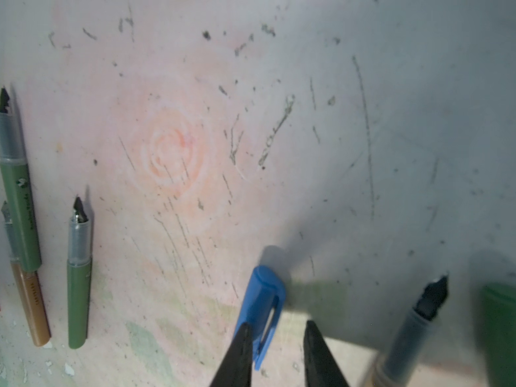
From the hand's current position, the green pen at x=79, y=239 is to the left.
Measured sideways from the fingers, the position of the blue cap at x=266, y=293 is 0.3 centimetres left.
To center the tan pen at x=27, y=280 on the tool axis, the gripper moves 19.8 centimetres left and 4.2 centimetres down.
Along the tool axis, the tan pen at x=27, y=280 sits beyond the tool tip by 7.0 centimetres.
